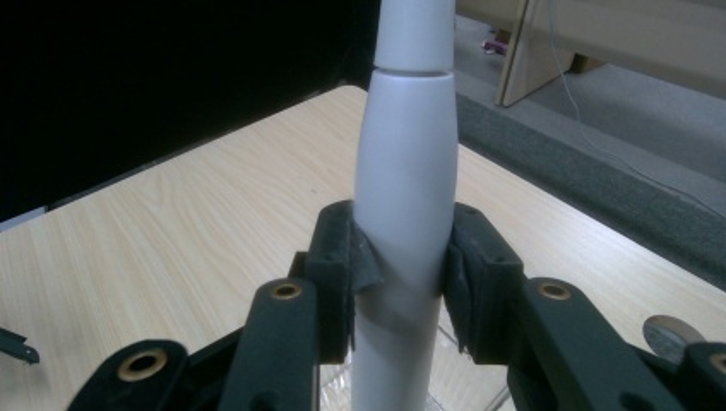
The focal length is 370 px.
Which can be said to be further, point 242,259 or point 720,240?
point 720,240

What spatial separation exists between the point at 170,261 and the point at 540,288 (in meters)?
0.396

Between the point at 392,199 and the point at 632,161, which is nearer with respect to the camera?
the point at 392,199

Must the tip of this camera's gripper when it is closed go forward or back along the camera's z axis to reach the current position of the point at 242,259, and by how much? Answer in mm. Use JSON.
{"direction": "forward", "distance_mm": 275}

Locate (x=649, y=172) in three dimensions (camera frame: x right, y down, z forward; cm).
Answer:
(105.8, -12.1, 135.9)

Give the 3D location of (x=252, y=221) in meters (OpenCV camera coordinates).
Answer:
(-0.125, 0.019, 0.423)

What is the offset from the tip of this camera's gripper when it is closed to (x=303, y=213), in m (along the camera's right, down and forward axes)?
(-0.076, 0.003, 0.317)

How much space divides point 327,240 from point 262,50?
25.62 inches

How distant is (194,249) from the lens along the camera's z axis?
1.306ft

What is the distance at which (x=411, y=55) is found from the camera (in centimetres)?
7.5

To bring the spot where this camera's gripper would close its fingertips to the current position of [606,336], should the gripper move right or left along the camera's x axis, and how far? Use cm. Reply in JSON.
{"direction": "right", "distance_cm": 3.0}

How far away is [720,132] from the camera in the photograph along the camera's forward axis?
1.503 metres

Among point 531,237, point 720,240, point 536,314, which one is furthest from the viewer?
point 720,240

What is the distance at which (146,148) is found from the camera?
0.596 m

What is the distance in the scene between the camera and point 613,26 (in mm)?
1227

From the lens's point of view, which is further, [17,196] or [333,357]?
[17,196]

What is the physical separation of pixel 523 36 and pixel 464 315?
167.6 cm

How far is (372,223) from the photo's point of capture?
0.087 metres

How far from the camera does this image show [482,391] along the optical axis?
11.53 inches

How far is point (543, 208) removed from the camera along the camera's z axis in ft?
1.398

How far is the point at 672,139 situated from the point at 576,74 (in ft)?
1.852

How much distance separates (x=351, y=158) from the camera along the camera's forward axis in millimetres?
495

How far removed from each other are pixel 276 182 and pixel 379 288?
0.396 metres

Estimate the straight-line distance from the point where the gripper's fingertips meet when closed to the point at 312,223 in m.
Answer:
0.313

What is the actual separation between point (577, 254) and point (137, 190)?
51.3 cm

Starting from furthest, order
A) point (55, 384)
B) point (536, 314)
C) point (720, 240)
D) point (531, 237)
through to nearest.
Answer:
point (720, 240) > point (531, 237) > point (55, 384) > point (536, 314)

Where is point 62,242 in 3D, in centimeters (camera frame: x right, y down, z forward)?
(-33.2, 4.1, 40.9)
